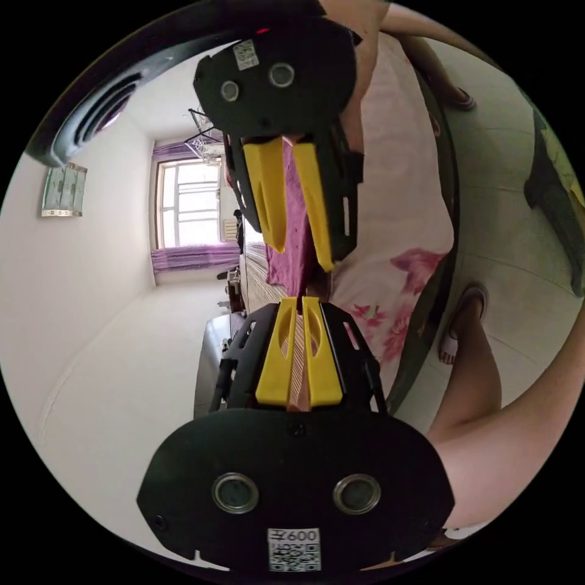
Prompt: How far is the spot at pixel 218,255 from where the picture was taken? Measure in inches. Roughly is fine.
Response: The camera is 213 in from the spot at pixel 218,255.

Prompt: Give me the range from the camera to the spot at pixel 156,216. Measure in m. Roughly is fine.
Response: 4.28 m from the camera.

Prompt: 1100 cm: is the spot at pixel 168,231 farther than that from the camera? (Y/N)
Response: N.

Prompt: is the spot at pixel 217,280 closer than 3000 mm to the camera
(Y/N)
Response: N.

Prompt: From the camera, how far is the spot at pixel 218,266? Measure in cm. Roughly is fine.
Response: Estimated at 553 cm.

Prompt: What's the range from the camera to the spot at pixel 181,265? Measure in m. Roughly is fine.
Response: Estimated at 5.03 m.

